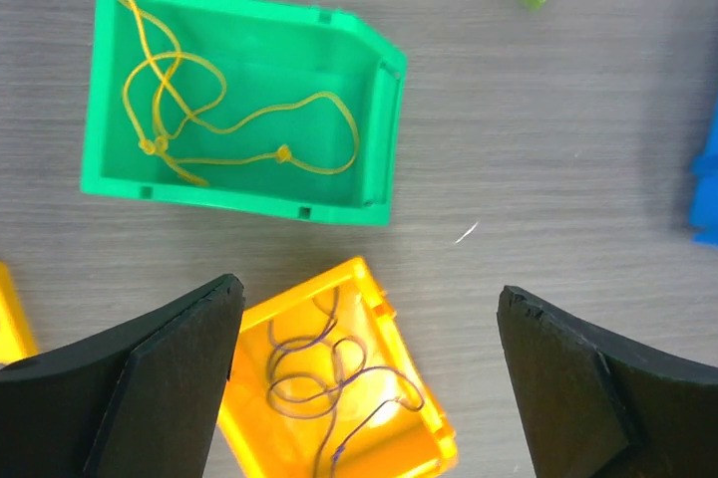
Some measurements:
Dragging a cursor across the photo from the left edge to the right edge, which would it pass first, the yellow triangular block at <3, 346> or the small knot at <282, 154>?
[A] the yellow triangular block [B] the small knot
A

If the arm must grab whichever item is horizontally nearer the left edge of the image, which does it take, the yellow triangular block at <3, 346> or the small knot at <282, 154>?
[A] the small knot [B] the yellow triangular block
B

